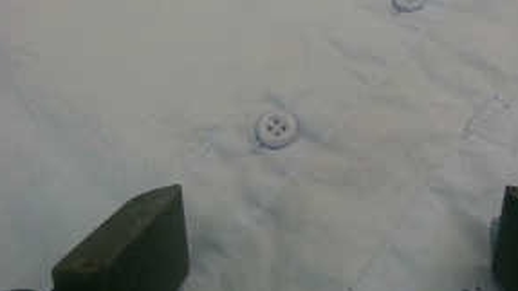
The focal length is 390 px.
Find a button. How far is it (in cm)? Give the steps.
Position in the image: (277, 125)
Edges: (257, 131), (295, 131)
Span in the image = 295 - 257 = 38 px
Physical span ≈ 1.4 cm
Distance from the camera = focal length × physical span / span in the image = 390 × 1.4 / 38 = 14.4 cm
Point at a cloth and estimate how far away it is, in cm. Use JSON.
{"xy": [109, 73], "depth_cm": 15.5}
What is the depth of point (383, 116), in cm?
14.3
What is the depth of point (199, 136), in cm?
14.2
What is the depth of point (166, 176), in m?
0.12
